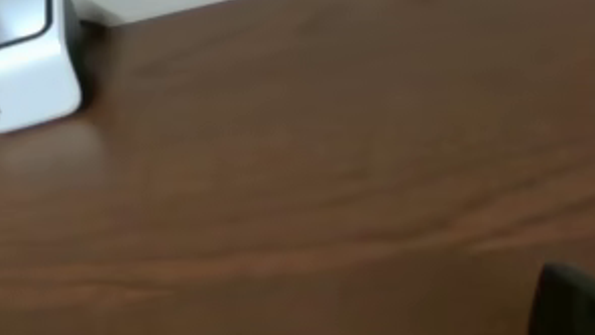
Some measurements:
> Now find how far point [521, 59] is from point [109, 186]. Use inches.
10.7
> Ranking point [222, 271] and point [109, 186] by distance from the camera, which comes out farther?
point [109, 186]
> Could you check which is nearer to the camera, point [511, 63] or point [525, 170]?
point [525, 170]
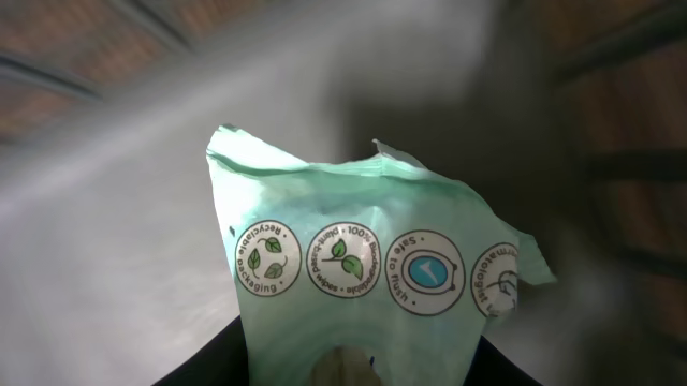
> Now find how far point [91, 197] is from point [58, 362]. Use inches.
2.7
> Ranking point [327, 252] and point [8, 277] by distance from the camera, which comes out farther?
point [8, 277]
> Could you check which is nearer to the camera, point [91, 197] or point [341, 285]?
point [341, 285]
